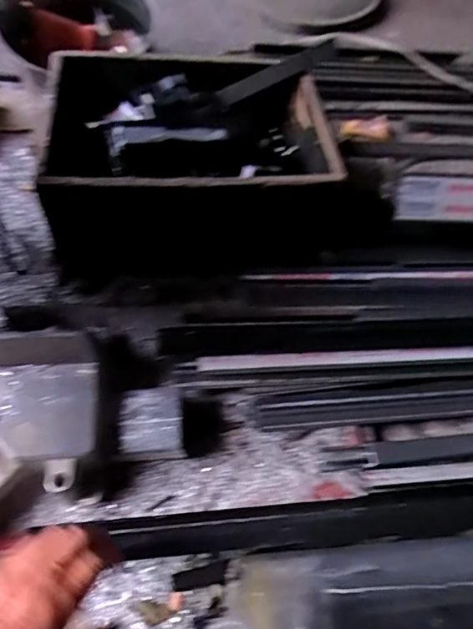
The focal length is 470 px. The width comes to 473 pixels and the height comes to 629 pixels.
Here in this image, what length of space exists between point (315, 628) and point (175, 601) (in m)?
0.17

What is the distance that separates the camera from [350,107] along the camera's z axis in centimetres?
103.1

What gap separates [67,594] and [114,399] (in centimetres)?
23.2

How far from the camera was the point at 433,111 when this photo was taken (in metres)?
1.01

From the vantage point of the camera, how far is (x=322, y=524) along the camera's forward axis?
0.53m

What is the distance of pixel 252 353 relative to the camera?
0.62 meters

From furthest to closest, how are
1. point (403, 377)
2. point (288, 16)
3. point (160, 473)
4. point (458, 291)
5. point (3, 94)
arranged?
1. point (288, 16)
2. point (3, 94)
3. point (458, 291)
4. point (403, 377)
5. point (160, 473)

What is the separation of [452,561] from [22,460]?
492 millimetres

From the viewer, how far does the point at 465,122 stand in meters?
1.00

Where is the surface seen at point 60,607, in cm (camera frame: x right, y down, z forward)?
(-13.4, 22.4, 36.1)

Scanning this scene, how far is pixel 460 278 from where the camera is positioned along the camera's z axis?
74.2 cm

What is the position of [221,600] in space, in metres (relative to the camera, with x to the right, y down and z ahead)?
(-0.018, 0.328, 0.544)

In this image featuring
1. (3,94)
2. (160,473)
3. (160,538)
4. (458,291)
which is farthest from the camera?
(3,94)

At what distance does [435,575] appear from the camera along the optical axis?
53.0cm

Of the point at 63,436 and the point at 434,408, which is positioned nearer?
the point at 63,436

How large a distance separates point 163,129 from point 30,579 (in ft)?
1.74

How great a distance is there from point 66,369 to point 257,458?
260 mm

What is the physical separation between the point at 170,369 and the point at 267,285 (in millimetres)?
201

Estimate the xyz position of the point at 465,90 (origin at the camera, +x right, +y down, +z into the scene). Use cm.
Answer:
(51.6, -50.6, 107.1)

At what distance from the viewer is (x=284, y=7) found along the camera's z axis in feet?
3.99

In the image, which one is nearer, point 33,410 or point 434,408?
point 33,410

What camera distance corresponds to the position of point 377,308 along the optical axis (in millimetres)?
712

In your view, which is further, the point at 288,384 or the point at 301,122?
the point at 301,122
